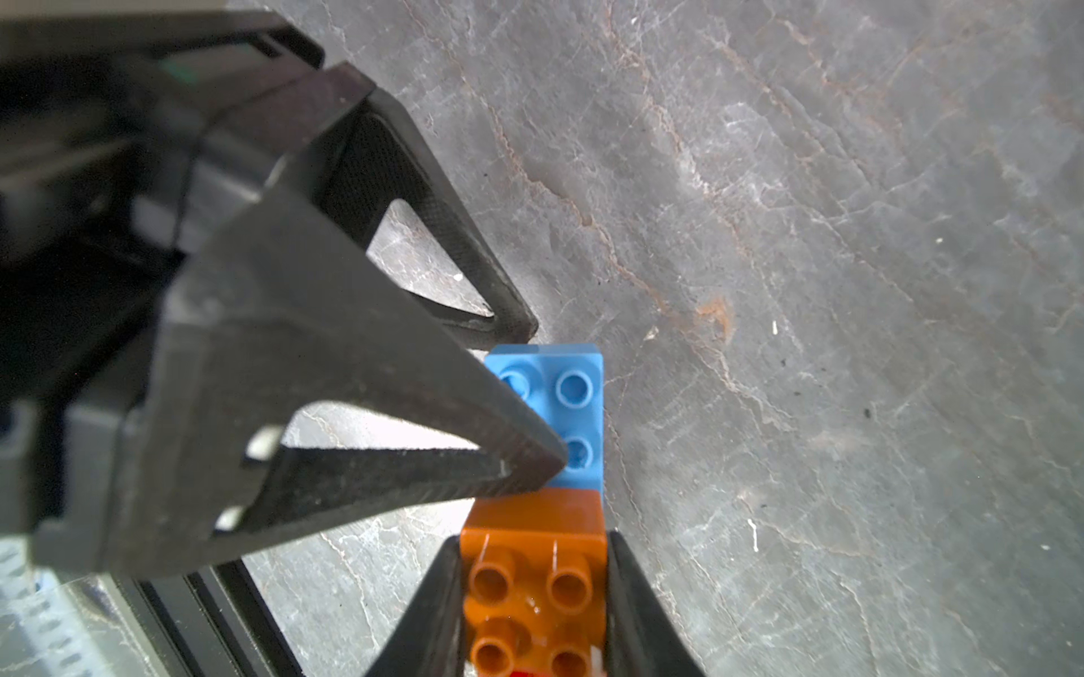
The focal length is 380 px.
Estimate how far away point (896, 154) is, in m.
0.16
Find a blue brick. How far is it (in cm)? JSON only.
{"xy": [555, 374], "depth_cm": 9.8}
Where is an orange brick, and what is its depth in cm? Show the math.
Pixel: (532, 539)
Edge pixels: (466, 582), (605, 582)
Size in pixels = 605 - 466 = 139 px
Physical size: about 2.9 cm
Distance = focal length * physical size / size in pixels = 380 * 2.9 / 139 = 7.9 cm
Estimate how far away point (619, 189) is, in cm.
16.7
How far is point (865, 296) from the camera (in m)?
0.16
